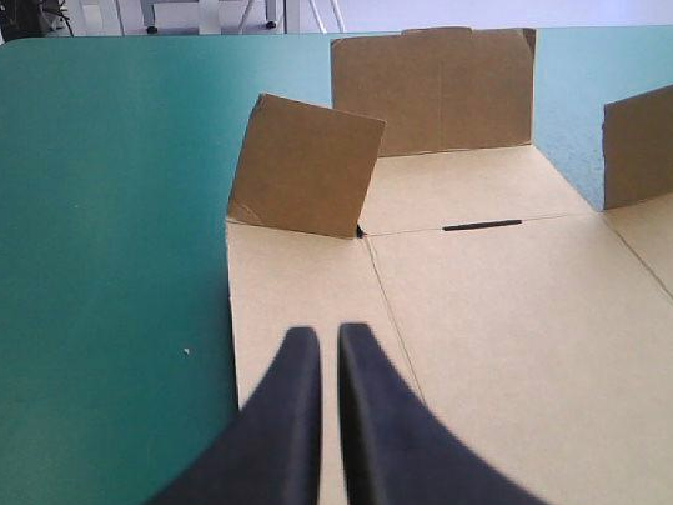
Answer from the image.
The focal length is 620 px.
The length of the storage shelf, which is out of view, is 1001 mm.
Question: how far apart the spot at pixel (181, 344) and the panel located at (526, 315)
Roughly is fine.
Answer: Just about 21 centimetres.

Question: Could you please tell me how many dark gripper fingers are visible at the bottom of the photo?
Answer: There are two dark gripper fingers visible.

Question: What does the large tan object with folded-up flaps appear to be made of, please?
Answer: It appears to be made of cardboard.

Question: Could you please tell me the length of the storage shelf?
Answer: The storage shelf is 1001 mm long.

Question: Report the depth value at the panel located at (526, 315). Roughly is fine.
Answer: The panel located at (526, 315) sits about 39 centimetres away.

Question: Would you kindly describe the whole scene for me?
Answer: A flattened, partly folded piece of brown cardboard lies on a green surface, with some of its flaps standing up. Two dark, blurry gripper fingers reach in from the bottom of the view. Beyond the far edge of the surface, a few pale, leg-like supports can be seen.

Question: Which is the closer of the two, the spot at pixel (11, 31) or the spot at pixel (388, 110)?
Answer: Closer: the spot at pixel (388, 110)

